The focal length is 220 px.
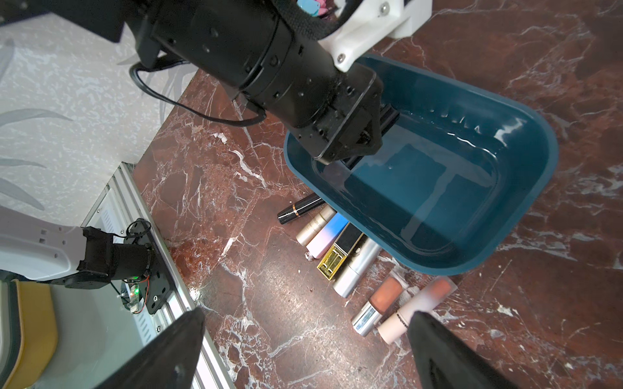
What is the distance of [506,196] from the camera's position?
0.709 ft

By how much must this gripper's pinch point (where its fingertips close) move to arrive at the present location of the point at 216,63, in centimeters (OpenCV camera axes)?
(-4.8, -11.8, 2.5)

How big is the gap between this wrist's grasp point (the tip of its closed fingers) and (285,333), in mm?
241

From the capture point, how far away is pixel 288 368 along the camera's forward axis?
28.7cm

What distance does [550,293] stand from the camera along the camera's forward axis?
201 mm

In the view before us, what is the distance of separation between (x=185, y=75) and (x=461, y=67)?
63.0 centimetres

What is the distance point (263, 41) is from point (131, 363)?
13.9 centimetres

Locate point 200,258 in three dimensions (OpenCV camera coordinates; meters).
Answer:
(-0.188, 0.107, 0.400)

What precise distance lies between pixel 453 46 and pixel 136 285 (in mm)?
653

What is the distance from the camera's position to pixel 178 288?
40.5cm

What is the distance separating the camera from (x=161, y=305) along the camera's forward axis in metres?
0.408

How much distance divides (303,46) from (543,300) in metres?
0.291

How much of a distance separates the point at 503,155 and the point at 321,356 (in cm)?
29.7

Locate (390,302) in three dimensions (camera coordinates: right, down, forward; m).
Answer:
(0.095, 0.109, 0.240)

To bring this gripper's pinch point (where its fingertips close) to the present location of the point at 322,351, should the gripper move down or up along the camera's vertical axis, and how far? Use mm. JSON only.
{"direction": "down", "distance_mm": 132}

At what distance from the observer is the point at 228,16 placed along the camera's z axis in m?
0.107

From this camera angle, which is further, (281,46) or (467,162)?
(467,162)

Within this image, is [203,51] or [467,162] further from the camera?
[467,162]

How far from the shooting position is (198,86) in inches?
20.97

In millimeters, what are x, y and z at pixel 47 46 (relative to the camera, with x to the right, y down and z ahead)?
(-502, -273, 427)

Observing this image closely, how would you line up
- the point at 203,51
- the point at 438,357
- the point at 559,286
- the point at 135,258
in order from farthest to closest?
the point at 135,258, the point at 559,286, the point at 203,51, the point at 438,357

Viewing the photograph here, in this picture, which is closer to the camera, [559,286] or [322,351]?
[559,286]

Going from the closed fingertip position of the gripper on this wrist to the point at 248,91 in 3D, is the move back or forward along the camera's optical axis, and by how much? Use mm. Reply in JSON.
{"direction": "forward", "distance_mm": 44}

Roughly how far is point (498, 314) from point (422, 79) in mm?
235

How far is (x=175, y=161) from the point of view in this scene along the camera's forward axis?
50.5 centimetres

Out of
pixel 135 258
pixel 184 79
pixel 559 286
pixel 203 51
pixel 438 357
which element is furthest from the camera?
pixel 184 79

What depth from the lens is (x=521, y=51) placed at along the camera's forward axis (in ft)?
0.837
